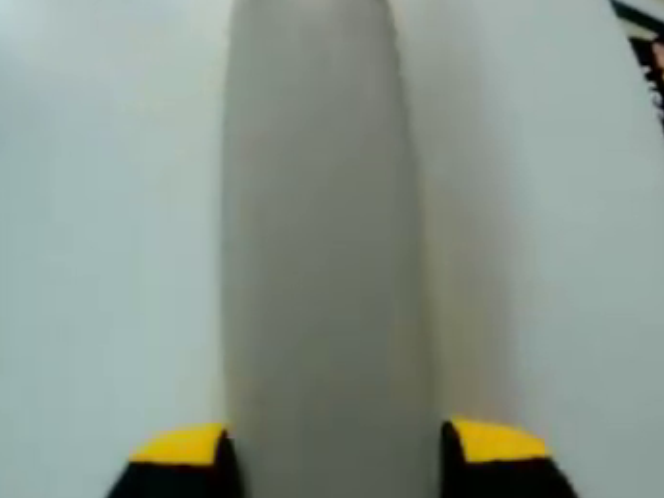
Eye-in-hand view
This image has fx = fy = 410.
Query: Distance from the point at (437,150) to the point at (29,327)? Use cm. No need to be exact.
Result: about 17cm
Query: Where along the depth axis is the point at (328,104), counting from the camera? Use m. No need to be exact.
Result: about 0.11m
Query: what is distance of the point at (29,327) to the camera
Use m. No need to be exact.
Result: about 0.13m
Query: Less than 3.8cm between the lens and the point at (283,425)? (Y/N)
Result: N
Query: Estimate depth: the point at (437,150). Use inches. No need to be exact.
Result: about 5in
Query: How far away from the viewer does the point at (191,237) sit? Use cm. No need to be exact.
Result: about 13cm
